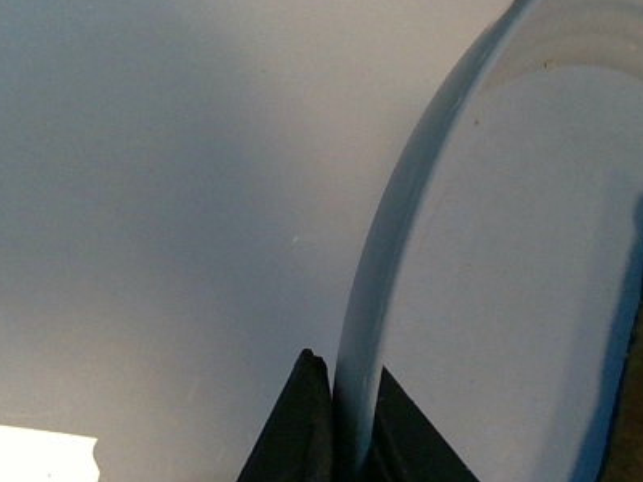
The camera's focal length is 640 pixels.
Length of the straight line joining the surface at <436, 347> and the surface at <198, 420> (cm)? Tell me briefly.
=> Approximately 26.5 cm.
Length of the straight line joining the surface at <584, 60> and the surface at <73, 155> (cm)? Tell me briefly.
=> Approximately 25.9 cm.
Length of the straight line joining the surface at <515, 155> and the surface at <16, 195> (cm)? Tell me briefly.
=> Approximately 25.6 cm.
is the surface at <436, 347> nearer to camera compared to the surface at <198, 420>
Write 1 for yes and 0 for no.
=> 1
Depth-wise, the surface at <73, 155> or the surface at <584, 60>: which comes first? Answer in a sentence.
=> That would be the surface at <584, 60>.
What's farther from the viewpoint: the surface at <518, 363> or the surface at <16, 195>? Answer in a sentence.
=> It's the surface at <16, 195>.
Range to the surface at <515, 155> (cm)? Answer in a sentence.
=> It's roughly 13.5 cm from the lens.
